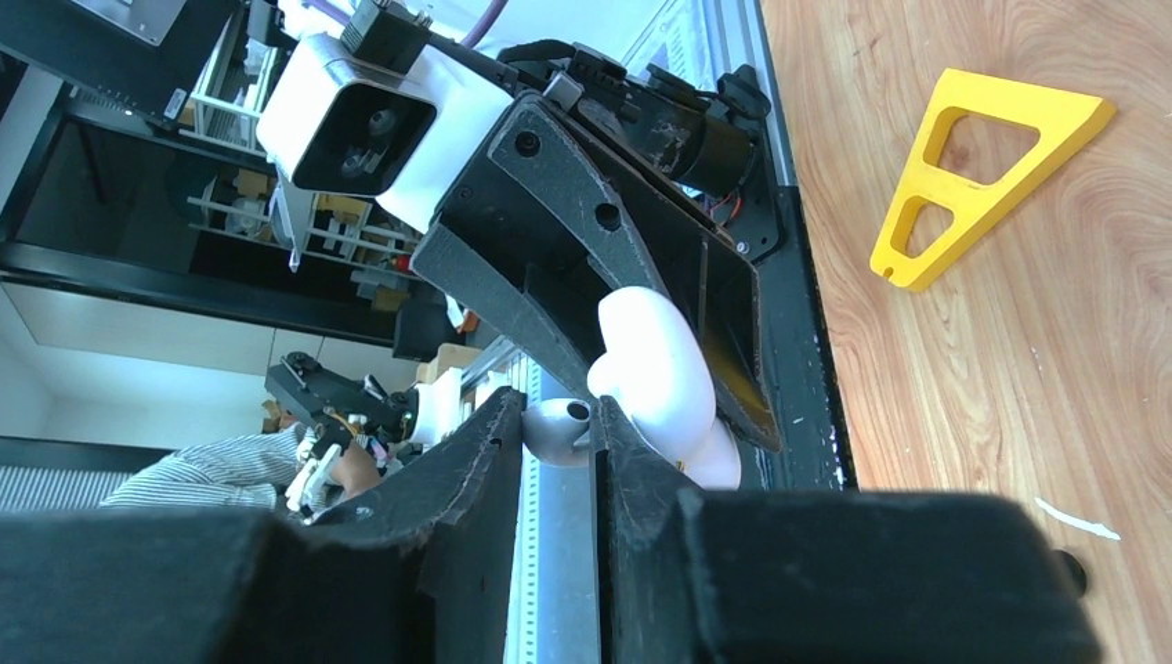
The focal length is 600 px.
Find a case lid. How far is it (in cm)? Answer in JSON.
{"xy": [653, 367], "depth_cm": 13.5}
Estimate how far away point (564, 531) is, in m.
0.698
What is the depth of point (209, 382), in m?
4.059
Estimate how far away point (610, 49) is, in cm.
79.7
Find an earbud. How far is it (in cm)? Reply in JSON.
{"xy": [560, 426], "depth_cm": 13.7}
